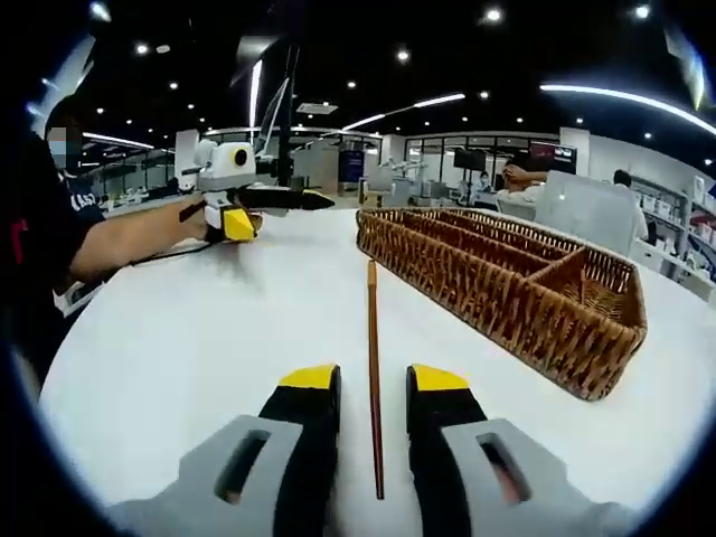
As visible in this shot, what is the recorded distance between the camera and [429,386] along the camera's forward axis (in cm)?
8.7

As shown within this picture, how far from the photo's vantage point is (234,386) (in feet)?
0.36

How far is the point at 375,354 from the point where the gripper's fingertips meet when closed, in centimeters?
1.6

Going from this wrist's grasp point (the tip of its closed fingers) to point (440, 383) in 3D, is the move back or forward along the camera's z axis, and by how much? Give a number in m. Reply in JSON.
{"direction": "back", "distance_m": 0.039}

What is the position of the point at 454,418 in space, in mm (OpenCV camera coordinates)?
(29, 55, 65)

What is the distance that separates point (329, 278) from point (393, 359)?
13.1cm

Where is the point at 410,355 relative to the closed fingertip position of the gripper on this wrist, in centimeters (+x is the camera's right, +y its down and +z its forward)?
(1.5, 0.6, 1.5)

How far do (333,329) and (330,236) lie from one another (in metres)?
0.24

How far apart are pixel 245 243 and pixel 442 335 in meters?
0.32

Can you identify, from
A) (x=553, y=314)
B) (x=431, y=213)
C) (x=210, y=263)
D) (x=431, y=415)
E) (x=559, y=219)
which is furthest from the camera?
(x=559, y=219)

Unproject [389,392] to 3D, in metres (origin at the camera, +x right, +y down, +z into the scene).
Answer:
(0.011, 0.073, 0.117)

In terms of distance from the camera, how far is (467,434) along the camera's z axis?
0.05m

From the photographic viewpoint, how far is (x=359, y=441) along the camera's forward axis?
87mm

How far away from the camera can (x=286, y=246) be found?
1.098 ft

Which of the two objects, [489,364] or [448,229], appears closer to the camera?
[489,364]

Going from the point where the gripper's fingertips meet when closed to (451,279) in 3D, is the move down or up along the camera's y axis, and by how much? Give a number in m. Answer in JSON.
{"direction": "up", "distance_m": 0.041}

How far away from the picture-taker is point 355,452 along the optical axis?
0.266ft

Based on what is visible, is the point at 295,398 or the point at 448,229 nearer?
the point at 295,398

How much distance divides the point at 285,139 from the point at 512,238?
749 mm

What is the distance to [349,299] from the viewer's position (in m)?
0.21

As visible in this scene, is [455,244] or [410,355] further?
[455,244]

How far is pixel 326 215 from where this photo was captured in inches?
22.15

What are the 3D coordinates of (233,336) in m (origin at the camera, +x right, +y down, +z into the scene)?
(-0.102, 0.056, 0.148)

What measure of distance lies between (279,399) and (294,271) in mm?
194

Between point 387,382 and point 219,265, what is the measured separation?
0.809 ft

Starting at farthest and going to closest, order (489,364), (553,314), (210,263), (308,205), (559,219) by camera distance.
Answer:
(559,219) → (308,205) → (210,263) → (489,364) → (553,314)

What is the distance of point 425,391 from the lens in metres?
0.08
